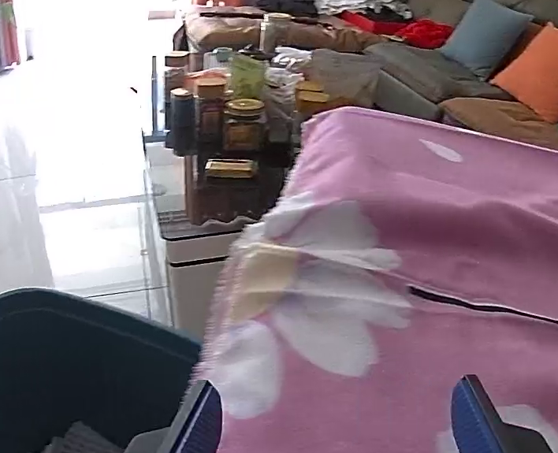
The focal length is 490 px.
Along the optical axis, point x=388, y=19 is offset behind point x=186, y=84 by 1.3 metres.
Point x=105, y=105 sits 2.4 metres from the camera.
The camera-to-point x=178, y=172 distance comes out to 1.0 metres.
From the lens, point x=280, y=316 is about 0.2 metres away.
